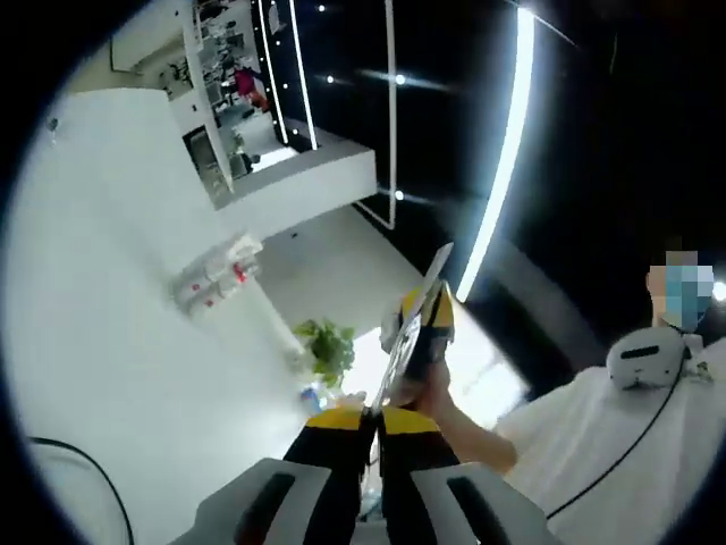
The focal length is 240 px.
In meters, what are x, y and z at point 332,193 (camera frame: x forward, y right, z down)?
(2.794, -0.517, -1.291)

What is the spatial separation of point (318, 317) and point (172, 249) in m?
2.535

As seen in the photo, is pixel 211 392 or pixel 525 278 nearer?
pixel 211 392

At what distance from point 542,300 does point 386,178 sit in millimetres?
2513

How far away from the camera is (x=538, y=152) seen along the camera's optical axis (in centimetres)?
136.1

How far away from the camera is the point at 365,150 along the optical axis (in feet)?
8.640

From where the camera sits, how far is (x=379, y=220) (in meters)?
3.612

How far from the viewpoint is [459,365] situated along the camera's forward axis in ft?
8.562

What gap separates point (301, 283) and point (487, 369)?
2.601 metres

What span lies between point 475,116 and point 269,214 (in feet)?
8.128

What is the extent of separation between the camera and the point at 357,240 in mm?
3515

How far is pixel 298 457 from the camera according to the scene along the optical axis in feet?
0.205

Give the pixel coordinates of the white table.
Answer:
[102,319]

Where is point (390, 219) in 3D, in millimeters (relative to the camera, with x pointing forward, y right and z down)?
(3395, 244, -1124)

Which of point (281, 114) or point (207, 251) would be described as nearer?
point (207, 251)

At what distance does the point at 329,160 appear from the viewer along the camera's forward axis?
2501 mm

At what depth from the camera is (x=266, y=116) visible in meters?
4.366

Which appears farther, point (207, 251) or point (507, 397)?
point (507, 397)
